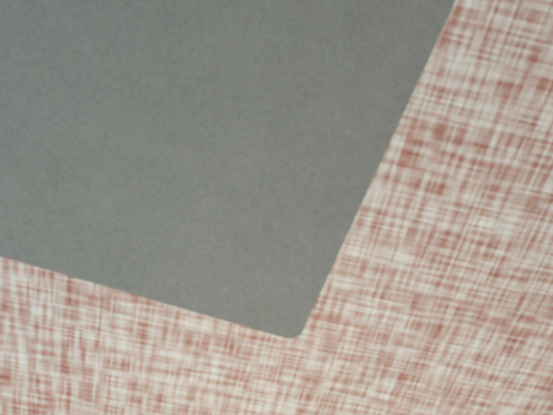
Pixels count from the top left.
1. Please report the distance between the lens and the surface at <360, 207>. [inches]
16 in, roughly.
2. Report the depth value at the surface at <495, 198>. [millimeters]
Depth: 397 mm.
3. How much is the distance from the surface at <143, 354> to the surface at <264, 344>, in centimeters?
The distance is about 9 cm.
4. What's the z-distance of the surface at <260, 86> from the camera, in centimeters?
Approximately 37 cm.
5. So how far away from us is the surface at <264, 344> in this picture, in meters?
Its depth is about 0.48 m.
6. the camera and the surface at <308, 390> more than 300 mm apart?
yes
